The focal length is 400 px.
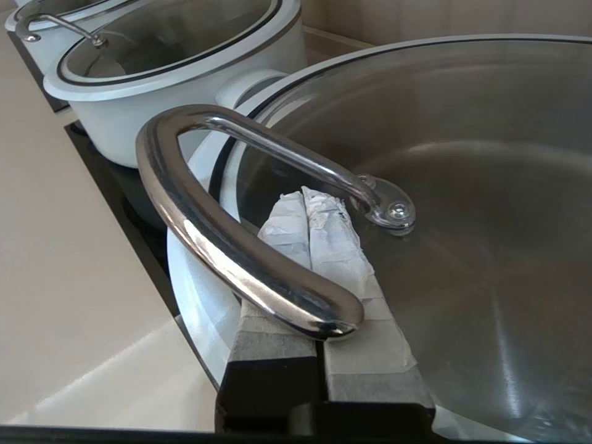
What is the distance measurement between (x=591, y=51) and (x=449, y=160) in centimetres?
11.4

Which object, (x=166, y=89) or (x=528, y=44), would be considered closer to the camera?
(x=528, y=44)

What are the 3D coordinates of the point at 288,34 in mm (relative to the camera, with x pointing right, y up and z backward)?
(-9, 202, -432)

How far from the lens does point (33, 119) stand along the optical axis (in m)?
0.664

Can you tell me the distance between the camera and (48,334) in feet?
1.085

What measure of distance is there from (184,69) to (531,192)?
1.055ft

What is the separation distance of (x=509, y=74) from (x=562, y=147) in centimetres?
6.4

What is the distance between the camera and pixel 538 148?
0.968 ft

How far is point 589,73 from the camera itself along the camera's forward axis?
281mm

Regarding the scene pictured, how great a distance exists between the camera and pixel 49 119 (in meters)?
0.653

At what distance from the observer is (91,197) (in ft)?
1.539

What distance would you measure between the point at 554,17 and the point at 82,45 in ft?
1.657

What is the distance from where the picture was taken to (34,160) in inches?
22.11

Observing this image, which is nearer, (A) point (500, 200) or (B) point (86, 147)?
(A) point (500, 200)

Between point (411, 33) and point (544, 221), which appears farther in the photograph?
point (411, 33)

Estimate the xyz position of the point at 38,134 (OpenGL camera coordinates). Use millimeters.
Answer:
(-418, 141, -621)

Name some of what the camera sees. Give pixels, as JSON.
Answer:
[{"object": "handle", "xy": [222, 241]}, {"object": "lid glass", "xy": [494, 216]}]

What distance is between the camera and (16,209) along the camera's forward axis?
0.476 m
